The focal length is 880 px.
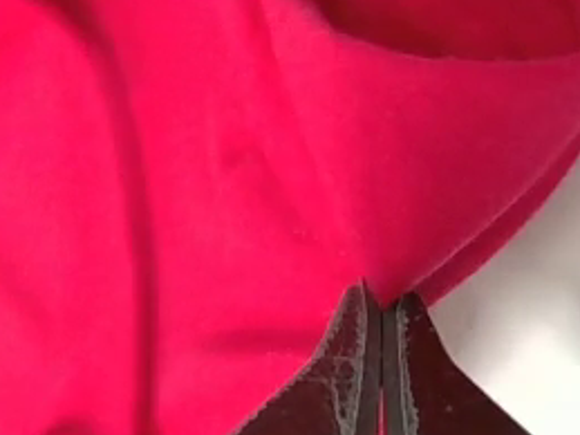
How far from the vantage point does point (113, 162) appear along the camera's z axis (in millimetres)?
272

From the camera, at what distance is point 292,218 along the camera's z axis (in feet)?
0.737

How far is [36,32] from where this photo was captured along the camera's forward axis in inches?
11.64

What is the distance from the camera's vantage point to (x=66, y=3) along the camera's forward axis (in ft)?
0.949

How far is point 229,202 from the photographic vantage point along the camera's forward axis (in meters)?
0.240

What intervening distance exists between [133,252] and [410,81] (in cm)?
12.2

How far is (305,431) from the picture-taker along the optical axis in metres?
0.088

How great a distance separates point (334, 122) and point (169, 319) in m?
0.096

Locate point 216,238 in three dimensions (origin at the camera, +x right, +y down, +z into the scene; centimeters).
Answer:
(-2.0, 0.6, 24.5)

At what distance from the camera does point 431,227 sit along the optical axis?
0.164m

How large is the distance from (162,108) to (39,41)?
0.063 m

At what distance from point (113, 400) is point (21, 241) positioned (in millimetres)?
75

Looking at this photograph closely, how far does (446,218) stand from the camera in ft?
0.537

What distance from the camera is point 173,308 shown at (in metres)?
0.258

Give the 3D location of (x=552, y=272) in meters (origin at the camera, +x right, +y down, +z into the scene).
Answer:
(0.054, 0.011, 0.174)

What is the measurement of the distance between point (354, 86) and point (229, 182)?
0.219ft

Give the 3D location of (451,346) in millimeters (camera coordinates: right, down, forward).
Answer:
(36, 29, 193)

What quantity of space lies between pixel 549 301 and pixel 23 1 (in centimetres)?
20.2
